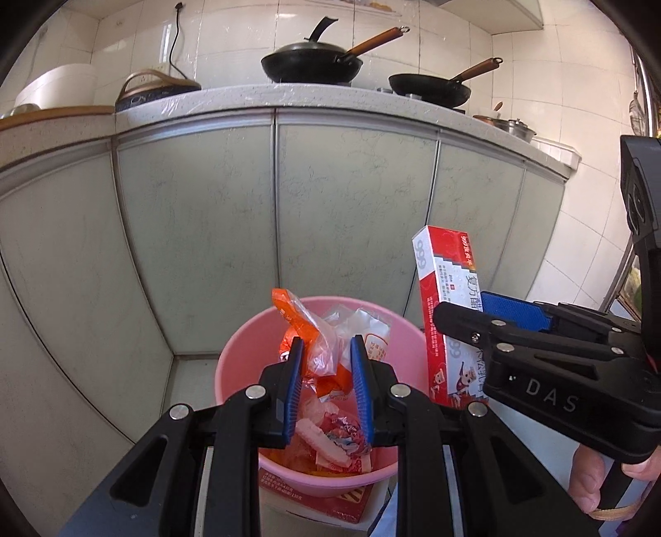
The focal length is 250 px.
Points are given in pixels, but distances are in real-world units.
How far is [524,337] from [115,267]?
656 mm

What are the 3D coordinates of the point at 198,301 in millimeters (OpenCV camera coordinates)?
(-353, 56, 630)

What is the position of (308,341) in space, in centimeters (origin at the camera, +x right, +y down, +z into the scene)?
(-1.0, 3.0, 12.2)

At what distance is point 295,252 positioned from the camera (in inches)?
24.44

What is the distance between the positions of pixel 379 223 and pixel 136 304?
2.172ft

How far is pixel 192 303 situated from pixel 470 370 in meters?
0.678

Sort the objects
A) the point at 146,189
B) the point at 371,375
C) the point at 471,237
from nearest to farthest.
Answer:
1. the point at 371,375
2. the point at 146,189
3. the point at 471,237

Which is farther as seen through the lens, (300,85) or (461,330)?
(300,85)

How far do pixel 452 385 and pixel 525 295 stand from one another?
1259 millimetres

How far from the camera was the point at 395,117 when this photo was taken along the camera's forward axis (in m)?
0.481

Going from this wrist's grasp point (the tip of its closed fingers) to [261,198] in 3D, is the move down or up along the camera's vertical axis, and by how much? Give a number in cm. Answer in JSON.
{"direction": "up", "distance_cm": 21.8}

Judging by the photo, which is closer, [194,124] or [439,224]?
[194,124]

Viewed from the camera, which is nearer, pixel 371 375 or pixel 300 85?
pixel 371 375

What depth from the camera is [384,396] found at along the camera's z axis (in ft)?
0.252

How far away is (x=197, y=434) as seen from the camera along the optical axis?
0.061 meters

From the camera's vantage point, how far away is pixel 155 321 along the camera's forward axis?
0.612 metres

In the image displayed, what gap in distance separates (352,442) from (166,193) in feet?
1.970

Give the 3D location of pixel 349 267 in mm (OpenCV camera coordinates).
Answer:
(57, -38, 678)

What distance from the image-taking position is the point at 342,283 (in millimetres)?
704

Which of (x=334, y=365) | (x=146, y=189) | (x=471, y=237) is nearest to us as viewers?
(x=334, y=365)

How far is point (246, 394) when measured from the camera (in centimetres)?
7.4

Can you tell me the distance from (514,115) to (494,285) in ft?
3.061

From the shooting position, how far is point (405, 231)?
65.6 cm

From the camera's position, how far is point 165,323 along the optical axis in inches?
25.25

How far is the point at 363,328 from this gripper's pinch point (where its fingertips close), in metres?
0.023

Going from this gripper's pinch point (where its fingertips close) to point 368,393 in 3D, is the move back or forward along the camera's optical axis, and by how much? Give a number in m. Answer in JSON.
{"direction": "back", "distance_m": 0.054}

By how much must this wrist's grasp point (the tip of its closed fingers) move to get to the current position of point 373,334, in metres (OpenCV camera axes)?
(0.026, -0.004, 0.010)
